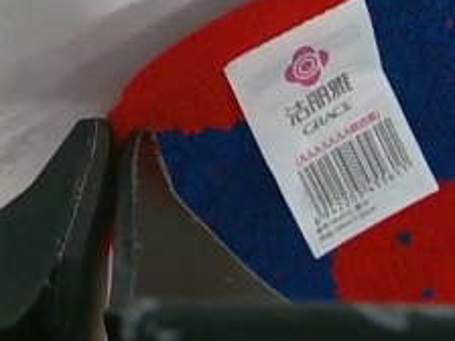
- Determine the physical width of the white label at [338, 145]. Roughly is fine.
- 30 mm
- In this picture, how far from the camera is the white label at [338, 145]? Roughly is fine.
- 168 mm
